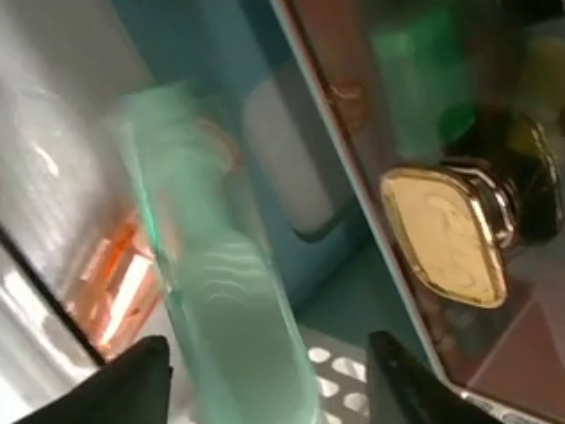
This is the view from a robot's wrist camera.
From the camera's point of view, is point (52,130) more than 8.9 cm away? yes
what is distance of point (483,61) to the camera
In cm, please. 13.8 cm
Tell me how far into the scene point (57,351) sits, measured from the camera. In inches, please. 9.0 in
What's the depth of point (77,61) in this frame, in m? 0.220 m
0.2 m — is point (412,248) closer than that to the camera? yes
